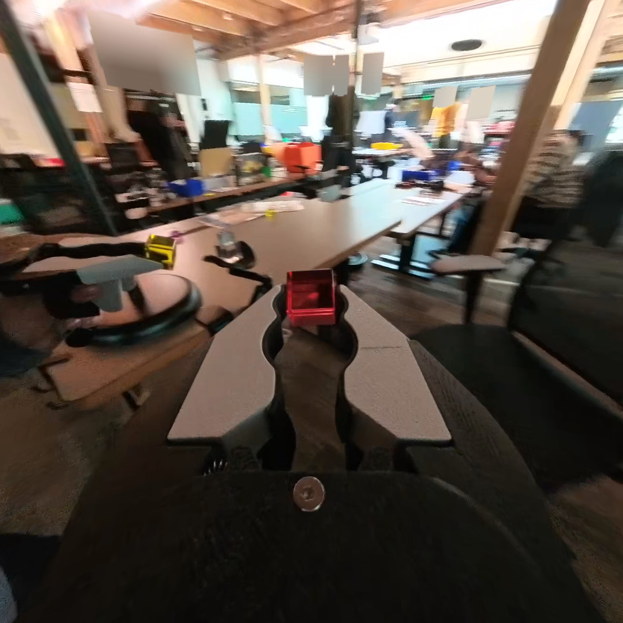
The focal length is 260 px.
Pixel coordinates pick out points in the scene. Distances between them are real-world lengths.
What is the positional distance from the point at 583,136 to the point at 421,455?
13.167 ft

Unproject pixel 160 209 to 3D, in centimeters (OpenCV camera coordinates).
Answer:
(-117.1, -78.9, 201.4)

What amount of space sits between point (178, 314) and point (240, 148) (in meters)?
3.69

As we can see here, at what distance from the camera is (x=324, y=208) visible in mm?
1280

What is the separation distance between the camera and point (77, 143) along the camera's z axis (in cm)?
436.7

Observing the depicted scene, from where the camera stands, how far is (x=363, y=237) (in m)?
0.93

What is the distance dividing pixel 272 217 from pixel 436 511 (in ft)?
4.02

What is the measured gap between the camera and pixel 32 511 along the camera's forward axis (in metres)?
0.99

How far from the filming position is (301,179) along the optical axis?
3206mm

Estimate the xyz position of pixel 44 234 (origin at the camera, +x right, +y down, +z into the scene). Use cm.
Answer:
(-145.2, -42.0, 141.8)

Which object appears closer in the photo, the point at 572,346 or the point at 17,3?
the point at 572,346

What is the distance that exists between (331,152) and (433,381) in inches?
130.69

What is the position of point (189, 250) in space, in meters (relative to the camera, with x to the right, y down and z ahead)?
(-0.404, -0.203, 0.862)

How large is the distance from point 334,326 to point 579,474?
4.180 ft

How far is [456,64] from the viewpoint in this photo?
4534 millimetres

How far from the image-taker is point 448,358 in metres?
0.83

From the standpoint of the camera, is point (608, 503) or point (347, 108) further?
point (347, 108)

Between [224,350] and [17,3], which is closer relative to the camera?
[224,350]

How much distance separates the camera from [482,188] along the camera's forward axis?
84.76 inches

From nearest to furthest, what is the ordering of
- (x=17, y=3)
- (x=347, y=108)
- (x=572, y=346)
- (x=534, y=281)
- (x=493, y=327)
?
(x=572, y=346) < (x=534, y=281) < (x=493, y=327) < (x=347, y=108) < (x=17, y=3)

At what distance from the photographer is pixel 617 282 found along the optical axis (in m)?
0.68

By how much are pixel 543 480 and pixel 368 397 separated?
726 mm

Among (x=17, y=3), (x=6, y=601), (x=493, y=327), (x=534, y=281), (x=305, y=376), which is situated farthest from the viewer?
(x=17, y=3)
